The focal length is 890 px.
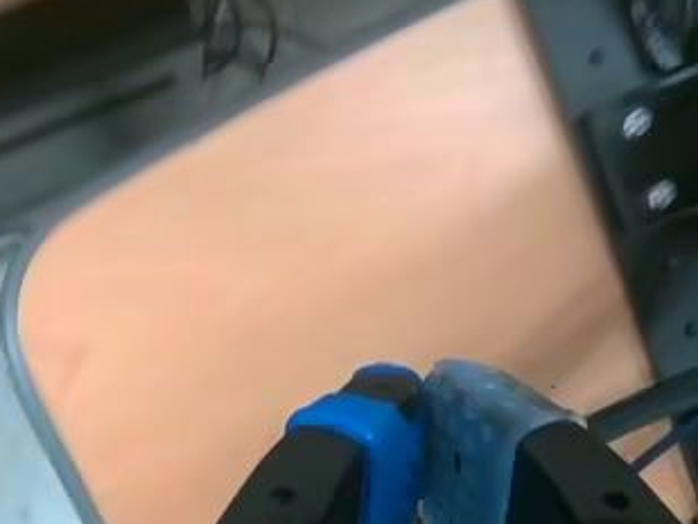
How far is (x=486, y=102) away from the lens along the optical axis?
367 mm

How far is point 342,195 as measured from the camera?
35.8 centimetres

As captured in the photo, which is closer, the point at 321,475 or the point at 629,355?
the point at 321,475

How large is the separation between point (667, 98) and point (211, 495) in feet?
0.779

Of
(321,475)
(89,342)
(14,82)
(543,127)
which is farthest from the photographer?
(14,82)

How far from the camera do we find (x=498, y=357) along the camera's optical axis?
14.54 inches

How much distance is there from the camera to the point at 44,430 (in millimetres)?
340

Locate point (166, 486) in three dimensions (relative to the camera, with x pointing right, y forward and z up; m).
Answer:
(-0.073, 0.347, -0.090)

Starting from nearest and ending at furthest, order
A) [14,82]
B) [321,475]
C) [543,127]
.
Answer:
[321,475] → [543,127] → [14,82]

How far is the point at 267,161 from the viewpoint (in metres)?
0.353

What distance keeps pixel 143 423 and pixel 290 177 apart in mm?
113

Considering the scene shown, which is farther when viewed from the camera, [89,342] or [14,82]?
[14,82]

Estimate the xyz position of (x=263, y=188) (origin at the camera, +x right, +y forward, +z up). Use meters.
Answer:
(-0.034, 0.353, 0.028)

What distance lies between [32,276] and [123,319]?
0.122 ft

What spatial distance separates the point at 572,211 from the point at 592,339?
0.055 m

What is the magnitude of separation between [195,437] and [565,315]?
6.35 inches

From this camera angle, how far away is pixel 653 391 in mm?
343

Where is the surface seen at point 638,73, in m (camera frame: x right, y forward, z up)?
(0.115, 0.366, 0.075)

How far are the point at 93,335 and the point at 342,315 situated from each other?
9.8cm

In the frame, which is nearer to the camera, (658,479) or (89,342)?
(89,342)

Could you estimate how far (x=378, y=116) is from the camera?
1.182 feet

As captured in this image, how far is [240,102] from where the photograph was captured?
35.5cm

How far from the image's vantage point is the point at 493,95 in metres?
0.367
